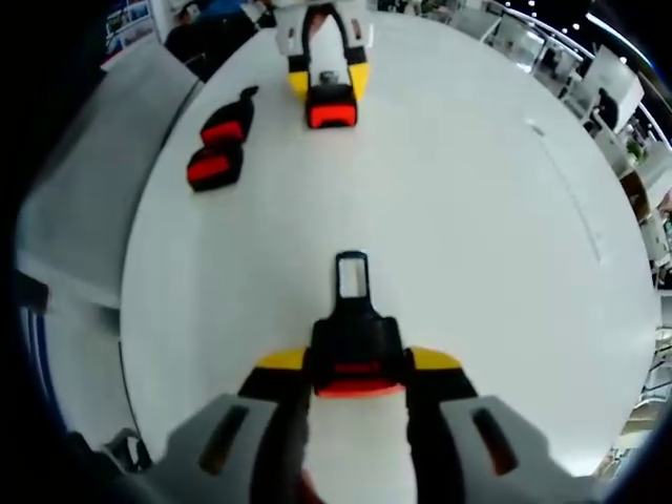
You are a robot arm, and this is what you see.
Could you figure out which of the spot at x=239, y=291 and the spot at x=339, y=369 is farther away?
the spot at x=239, y=291
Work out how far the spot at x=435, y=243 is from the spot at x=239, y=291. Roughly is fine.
14 cm
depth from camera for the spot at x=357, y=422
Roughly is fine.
11 cm
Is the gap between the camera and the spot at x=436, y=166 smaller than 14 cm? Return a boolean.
false
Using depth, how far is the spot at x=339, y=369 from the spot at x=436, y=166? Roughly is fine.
18 cm
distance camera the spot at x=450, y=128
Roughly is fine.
21 cm
